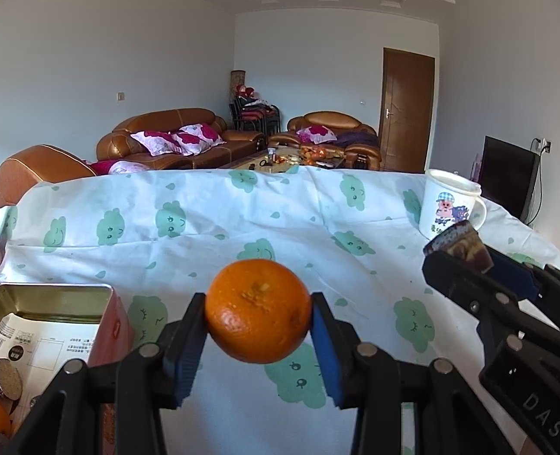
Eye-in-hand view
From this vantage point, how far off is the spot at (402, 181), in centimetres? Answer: approximately 45.5 centimetres
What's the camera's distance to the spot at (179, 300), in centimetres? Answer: approximately 22.3 centimetres
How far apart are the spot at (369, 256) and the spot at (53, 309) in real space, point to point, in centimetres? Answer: approximately 34.8 centimetres
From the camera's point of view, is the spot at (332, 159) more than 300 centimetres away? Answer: no
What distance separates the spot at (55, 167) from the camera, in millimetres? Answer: approximately 871 millimetres
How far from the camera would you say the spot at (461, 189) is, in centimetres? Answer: approximately 31.1 centimetres
